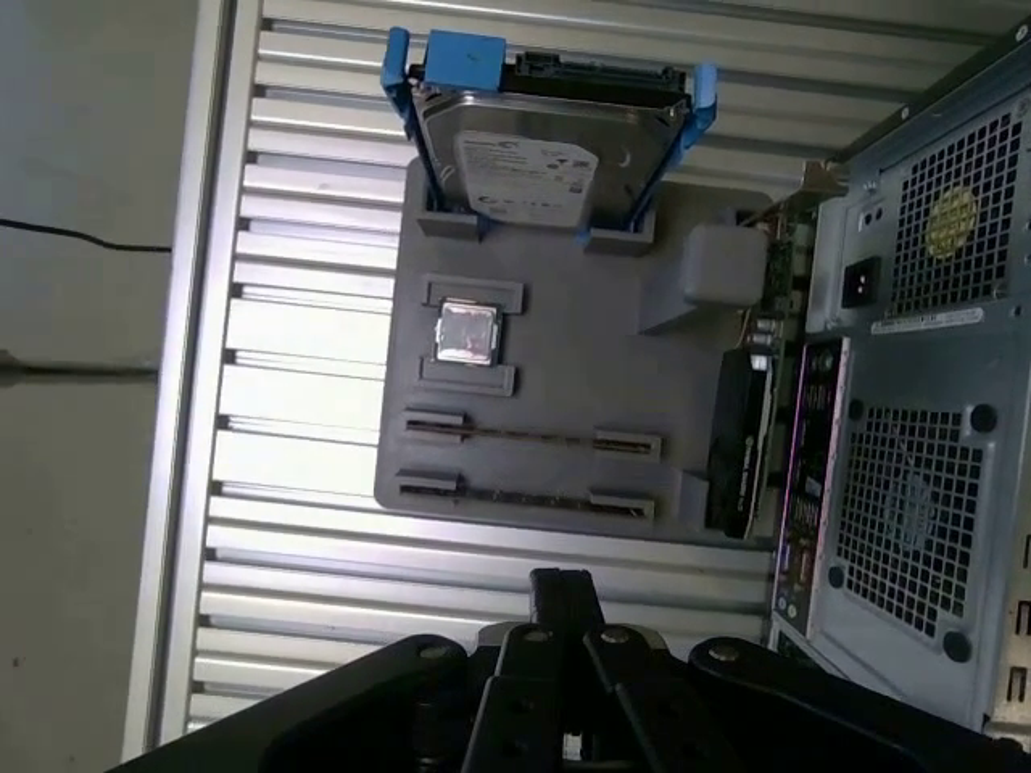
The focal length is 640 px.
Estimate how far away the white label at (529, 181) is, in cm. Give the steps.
True size ≈ 6.0 cm
Opposite edges: (460, 173), (590, 189)
Size in the image = √((590 − 460)² + (189 − 173)²) = 131 px
Depth = focal length × true size / size in the image = 640 × 6.0 / 131 = 29.3 cm
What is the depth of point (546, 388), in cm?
36.9
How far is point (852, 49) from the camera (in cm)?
37.8
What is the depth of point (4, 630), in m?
1.190
